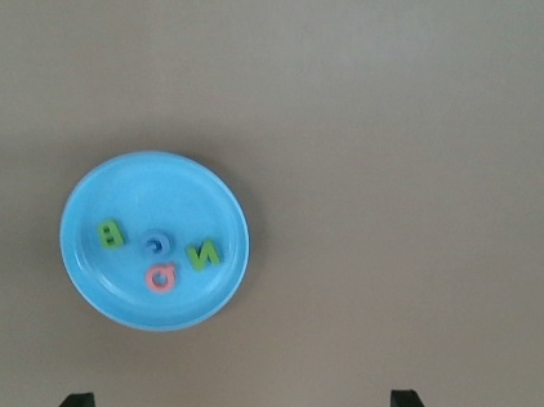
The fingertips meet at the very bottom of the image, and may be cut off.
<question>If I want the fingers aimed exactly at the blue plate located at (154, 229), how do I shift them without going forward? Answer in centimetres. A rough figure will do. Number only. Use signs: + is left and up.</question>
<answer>(+12, +0)</answer>
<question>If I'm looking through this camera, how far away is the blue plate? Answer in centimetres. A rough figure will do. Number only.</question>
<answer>55</answer>
